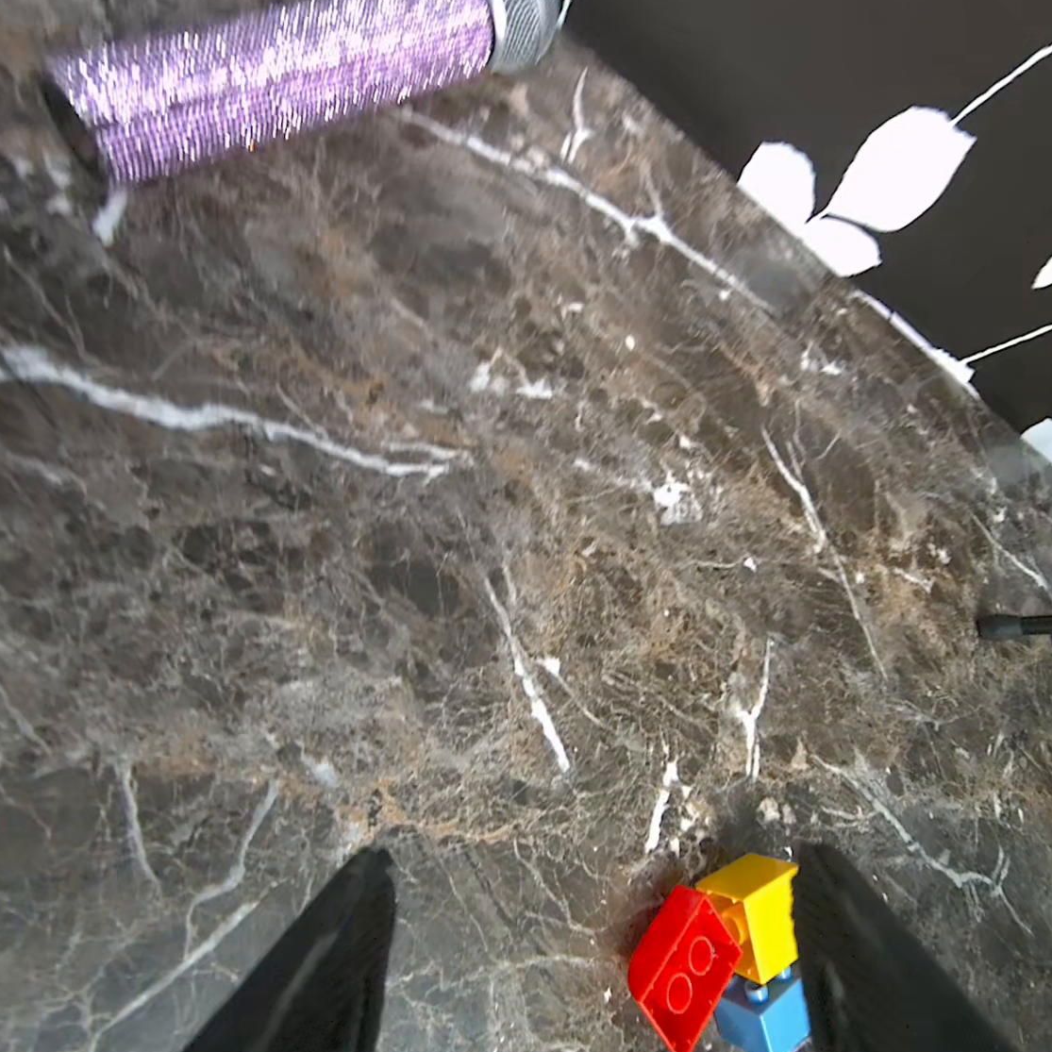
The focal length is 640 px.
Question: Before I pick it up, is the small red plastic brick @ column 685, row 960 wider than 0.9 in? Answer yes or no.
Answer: yes

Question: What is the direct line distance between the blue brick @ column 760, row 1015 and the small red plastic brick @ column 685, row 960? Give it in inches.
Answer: 1.5

